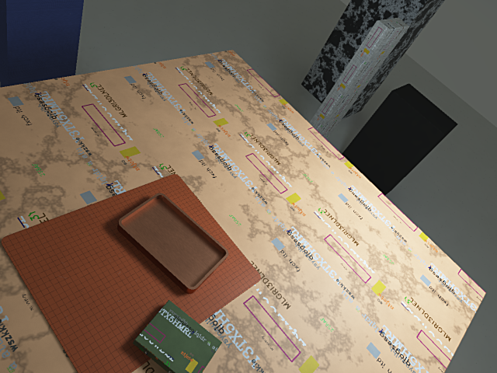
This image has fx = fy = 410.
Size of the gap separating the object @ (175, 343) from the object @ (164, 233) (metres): 0.04 metres
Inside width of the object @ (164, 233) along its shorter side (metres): 0.11 metres
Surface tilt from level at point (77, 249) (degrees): 0°
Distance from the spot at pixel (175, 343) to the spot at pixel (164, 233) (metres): 0.21 metres
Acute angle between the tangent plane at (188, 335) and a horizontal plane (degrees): 0°
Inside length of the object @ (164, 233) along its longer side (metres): 0.18 metres
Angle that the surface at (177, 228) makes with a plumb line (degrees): 90°
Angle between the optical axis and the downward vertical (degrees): 47°
